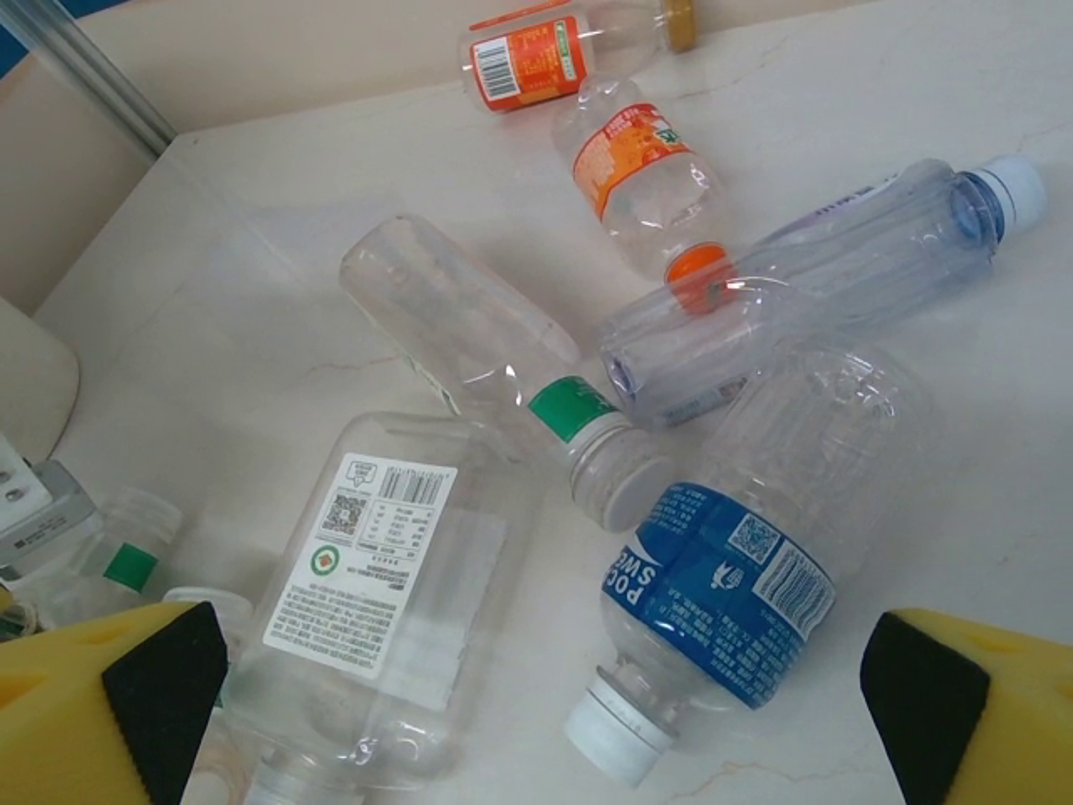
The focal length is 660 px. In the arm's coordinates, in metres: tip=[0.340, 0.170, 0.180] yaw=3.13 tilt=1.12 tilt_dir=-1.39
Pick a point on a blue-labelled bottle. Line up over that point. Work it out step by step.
Blue-labelled bottle: pixel (721, 587)
Going straight down, the gripper lands at: (719, 769)
Gap right in the image ≈ 0.016 m
Gap up in the image ≈ 0.040 m
Image right, in the arm's axes = (cos(yaw), sin(yaw)) = (cos(3.13), sin(3.13)) = (-1.000, 0.012)
Image up, in the arm's axes = (-sin(yaw), cos(yaw)) = (-0.012, -1.000)
Move = gap right × image right + gap up × image up = 0.016 × (-1.000, 0.012) + 0.040 × (-0.012, -1.000) = (-0.016, -0.040) m
New position = tip + move = (0.340, 0.170) + (-0.016, -0.040) = (0.324, 0.130) m
Length of the move = √((-0.016)² + (-0.040)²) = 0.043 m
Lined up to begin with (within 0.02 m)? 0.043 ≥ 0.02, so no
